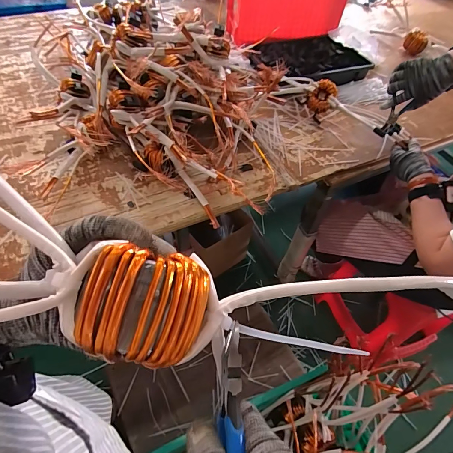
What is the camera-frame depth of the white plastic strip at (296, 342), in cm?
23.3
